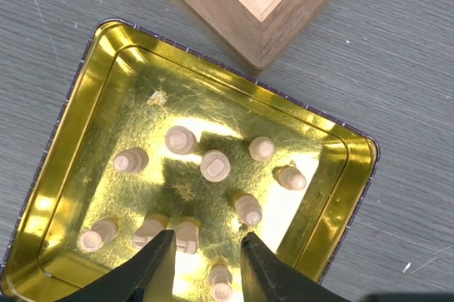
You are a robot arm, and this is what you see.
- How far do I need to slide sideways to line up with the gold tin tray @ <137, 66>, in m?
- 0.046 metres to the left
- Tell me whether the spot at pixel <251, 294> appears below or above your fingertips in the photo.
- below
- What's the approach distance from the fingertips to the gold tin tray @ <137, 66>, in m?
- 0.135 metres
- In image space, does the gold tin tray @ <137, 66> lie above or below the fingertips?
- above
